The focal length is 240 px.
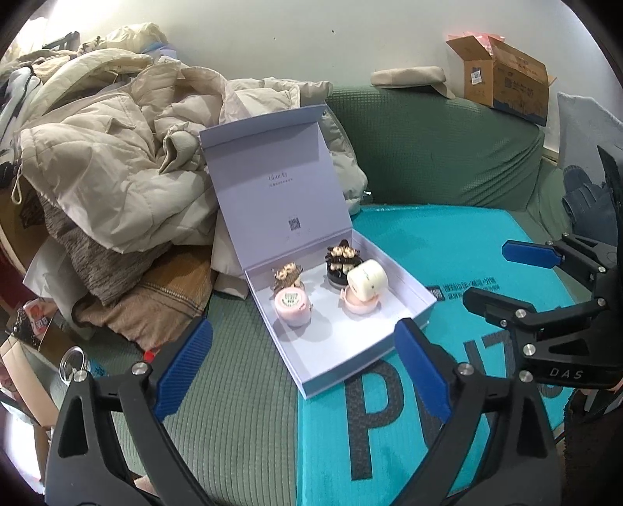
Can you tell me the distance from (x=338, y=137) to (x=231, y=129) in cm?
30.9

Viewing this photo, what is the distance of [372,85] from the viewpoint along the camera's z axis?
19.54 inches

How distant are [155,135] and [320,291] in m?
0.460

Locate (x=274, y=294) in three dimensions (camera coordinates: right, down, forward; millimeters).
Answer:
(-52, 78, 413)

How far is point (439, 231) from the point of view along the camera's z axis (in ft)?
1.691

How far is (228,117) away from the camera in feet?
1.226

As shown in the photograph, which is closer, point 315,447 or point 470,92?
point 315,447

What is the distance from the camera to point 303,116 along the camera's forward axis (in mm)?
385

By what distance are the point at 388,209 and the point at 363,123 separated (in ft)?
0.773

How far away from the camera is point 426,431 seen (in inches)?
8.19

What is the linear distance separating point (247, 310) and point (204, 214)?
0.592 feet

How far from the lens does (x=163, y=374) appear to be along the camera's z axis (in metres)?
0.066

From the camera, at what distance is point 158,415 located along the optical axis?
0.177ft

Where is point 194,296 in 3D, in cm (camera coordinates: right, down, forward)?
(-18.8, 7.9, 37.5)

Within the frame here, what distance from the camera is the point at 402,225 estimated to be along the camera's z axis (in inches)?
21.49

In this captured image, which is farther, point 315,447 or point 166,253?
point 166,253

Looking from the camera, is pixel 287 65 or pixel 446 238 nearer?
pixel 446 238

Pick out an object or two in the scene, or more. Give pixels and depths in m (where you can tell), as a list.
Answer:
- cardboard box [502, 78]
- pink jar [292, 307]: 0.321 m
- teal mat [389, 428]: 0.224 m
- pink dish [359, 306]: 0.354 m
- open lavender gift box [361, 357]: 0.271 m
- cream round case [368, 280]: 0.333 m
